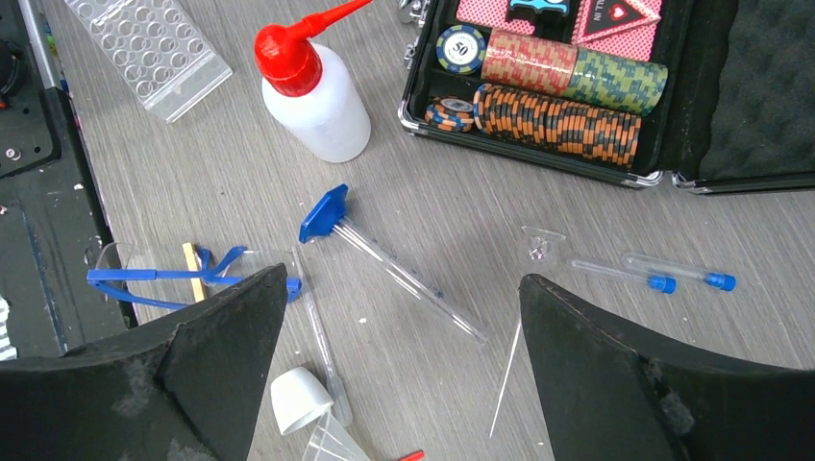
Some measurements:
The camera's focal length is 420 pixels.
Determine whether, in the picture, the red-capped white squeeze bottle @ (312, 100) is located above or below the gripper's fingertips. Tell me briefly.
In the picture, the red-capped white squeeze bottle @ (312, 100) is above the gripper's fingertips.
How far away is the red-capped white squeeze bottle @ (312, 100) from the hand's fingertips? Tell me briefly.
Around 15.7 centimeters to the red-capped white squeeze bottle @ (312, 100).
